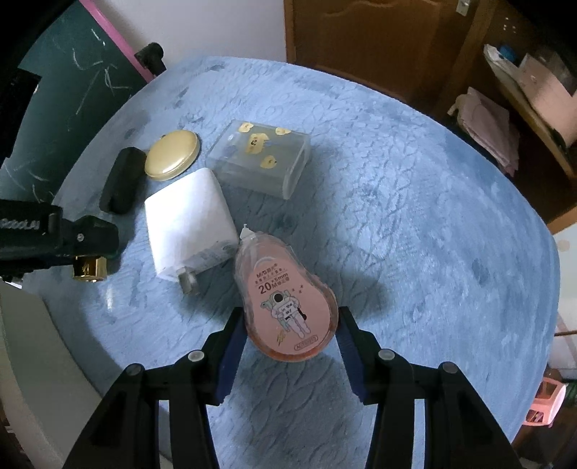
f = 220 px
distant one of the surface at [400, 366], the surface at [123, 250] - the surface at [123, 250]
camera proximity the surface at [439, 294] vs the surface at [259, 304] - the surface at [259, 304]
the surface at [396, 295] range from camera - 0.125 m
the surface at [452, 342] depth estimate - 0.114 m
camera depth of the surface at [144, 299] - 0.130 m
